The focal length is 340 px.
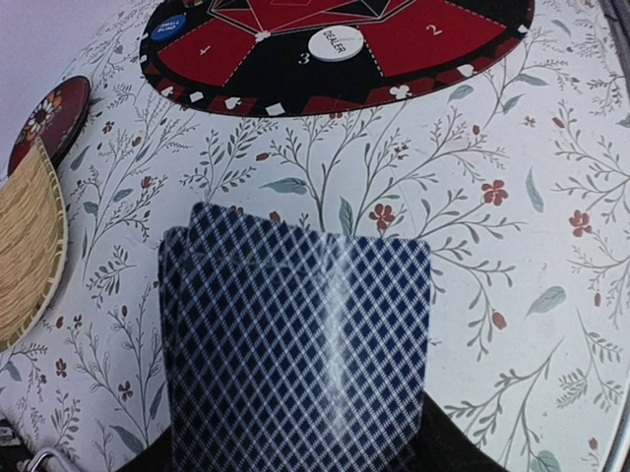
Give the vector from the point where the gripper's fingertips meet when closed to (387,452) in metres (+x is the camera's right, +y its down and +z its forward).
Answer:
(0.017, 0.000, -0.028)

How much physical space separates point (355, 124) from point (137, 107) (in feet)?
0.721

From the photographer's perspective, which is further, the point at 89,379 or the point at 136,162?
the point at 136,162

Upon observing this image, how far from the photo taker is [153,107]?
0.281m

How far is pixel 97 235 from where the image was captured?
242 millimetres

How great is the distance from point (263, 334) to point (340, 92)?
0.212 m

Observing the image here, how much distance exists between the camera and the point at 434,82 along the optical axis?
0.221 meters

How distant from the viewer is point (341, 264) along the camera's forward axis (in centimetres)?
7.2

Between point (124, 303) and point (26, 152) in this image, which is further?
point (26, 152)

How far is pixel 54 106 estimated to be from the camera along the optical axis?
0.333 metres

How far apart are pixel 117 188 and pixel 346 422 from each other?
10.61 inches

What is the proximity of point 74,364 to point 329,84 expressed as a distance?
29.9 centimetres

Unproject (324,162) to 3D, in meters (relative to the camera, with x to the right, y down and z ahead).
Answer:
(0.008, -0.045, 0.217)

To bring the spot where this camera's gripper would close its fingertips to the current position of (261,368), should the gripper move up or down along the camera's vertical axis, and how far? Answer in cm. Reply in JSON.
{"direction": "up", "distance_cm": 2.5}

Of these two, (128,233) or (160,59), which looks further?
(160,59)

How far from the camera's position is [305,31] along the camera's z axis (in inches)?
10.58

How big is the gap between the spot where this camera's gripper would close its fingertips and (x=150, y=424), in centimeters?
15.7

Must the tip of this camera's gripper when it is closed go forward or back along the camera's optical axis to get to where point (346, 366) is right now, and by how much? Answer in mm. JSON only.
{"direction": "back", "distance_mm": 27}

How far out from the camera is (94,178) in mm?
268

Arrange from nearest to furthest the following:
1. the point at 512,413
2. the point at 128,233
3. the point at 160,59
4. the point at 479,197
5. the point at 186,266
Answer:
the point at 186,266
the point at 512,413
the point at 479,197
the point at 128,233
the point at 160,59

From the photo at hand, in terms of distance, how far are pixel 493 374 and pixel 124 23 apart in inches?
23.42

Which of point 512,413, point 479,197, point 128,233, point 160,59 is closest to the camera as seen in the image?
point 512,413

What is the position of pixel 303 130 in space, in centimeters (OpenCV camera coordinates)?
(-0.6, -7.2, 23.0)

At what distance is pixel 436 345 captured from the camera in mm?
164

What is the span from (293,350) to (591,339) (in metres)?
0.187

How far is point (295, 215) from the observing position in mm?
208

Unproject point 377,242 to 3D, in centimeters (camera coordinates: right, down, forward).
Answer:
(1.5, 0.2, 7.5)
